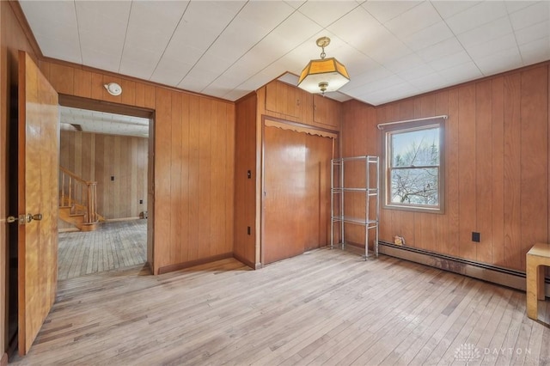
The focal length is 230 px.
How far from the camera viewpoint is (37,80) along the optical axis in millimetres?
1725

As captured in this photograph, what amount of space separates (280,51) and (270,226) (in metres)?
2.20

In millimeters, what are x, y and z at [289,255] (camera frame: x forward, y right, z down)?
(3570, 219, 1121)

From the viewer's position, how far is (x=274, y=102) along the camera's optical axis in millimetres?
3326

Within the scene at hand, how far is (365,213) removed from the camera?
3889 mm

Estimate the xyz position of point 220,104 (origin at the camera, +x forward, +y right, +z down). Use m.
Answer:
(3.44, -0.81, -1.17)

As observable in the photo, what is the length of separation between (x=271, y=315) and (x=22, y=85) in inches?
99.2

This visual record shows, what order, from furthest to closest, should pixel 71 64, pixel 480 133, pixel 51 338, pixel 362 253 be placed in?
pixel 362 253
pixel 480 133
pixel 71 64
pixel 51 338

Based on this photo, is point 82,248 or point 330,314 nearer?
point 330,314

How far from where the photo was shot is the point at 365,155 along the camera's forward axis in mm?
3846

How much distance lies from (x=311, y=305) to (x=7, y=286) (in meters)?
2.33

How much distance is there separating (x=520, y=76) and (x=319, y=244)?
335 centimetres

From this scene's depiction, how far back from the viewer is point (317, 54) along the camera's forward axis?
2264mm

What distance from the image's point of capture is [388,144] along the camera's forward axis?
377 cm

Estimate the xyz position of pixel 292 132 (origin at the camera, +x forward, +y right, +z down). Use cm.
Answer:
(363, 28, -79)

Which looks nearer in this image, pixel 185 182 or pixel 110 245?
pixel 185 182

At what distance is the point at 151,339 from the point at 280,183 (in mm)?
2323

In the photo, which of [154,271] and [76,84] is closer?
[76,84]

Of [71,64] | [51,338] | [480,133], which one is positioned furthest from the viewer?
[480,133]

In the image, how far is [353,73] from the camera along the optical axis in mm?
2744

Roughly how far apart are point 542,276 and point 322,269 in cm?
224

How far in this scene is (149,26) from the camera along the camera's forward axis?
6.06ft

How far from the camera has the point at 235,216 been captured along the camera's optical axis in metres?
3.62
